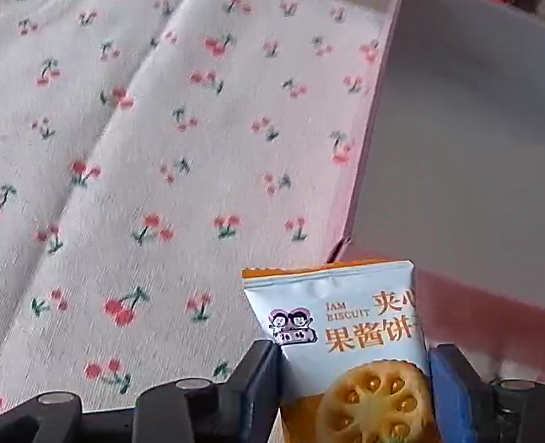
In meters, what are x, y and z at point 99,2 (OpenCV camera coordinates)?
(-0.099, -0.120, 0.327)

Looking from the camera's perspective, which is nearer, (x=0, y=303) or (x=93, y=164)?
(x=0, y=303)

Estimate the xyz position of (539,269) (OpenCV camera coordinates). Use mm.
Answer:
(127, 24, 281)

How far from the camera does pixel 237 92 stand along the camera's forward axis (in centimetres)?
30.6

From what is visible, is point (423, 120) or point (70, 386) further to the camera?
point (423, 120)

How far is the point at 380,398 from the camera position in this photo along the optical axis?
0.451ft

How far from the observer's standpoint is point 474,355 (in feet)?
0.807

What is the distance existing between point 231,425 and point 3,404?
13.9 cm

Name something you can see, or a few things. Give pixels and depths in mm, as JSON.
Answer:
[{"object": "jam biscuit pack", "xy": [355, 382], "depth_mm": 139}]

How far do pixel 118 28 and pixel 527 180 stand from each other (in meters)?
0.232

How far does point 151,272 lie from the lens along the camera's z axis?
243 millimetres

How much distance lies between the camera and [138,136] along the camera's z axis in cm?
27.9

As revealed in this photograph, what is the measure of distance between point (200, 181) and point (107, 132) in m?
0.050

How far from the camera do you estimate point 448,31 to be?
0.339 metres

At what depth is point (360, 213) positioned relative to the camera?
0.276 m

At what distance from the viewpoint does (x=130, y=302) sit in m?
0.235
